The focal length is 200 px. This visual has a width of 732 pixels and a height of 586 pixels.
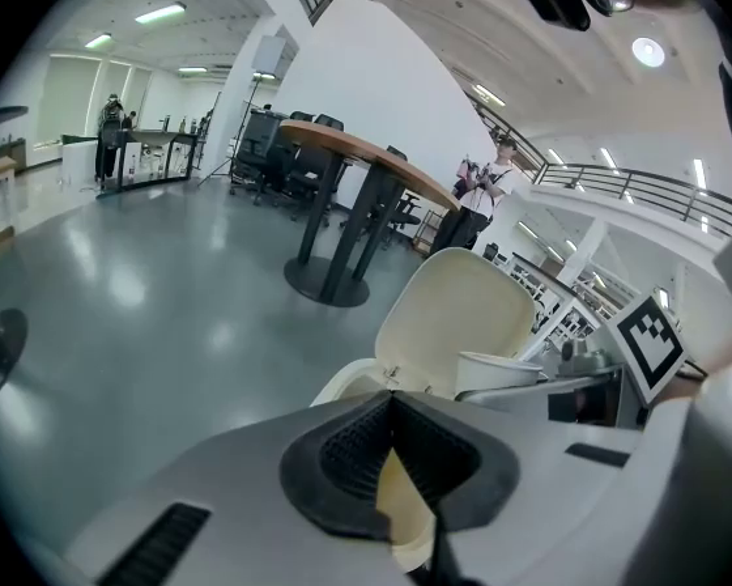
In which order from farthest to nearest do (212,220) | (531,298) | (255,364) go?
(212,220), (255,364), (531,298)

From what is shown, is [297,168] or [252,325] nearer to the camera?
[252,325]

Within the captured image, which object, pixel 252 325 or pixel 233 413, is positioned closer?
pixel 233 413

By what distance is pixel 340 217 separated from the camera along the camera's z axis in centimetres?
264.4

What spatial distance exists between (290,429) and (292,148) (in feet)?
7.487

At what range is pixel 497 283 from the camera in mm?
218

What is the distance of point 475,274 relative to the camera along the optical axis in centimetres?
22.8

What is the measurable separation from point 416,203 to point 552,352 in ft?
9.730

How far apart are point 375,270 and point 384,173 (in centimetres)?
95.8

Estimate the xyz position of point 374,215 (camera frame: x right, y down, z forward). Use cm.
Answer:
(9.0, -92.2, 225.9)

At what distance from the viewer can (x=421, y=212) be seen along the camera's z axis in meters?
2.866

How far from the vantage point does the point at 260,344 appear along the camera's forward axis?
69.9cm

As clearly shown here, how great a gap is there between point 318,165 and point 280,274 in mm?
1520

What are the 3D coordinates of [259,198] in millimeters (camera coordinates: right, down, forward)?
(-1209, -1063, 2006)

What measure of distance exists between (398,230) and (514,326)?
316.3 centimetres

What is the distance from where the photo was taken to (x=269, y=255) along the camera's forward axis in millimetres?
1195

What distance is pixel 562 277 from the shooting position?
250.9cm

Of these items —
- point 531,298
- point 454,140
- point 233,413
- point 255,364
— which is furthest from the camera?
point 454,140

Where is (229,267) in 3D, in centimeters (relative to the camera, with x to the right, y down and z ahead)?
(-72.7, -13.8, 95.6)

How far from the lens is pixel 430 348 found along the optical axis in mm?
287

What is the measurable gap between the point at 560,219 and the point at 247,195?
20.963 feet

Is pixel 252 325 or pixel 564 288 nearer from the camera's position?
pixel 252 325

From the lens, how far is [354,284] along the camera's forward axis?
1312 millimetres
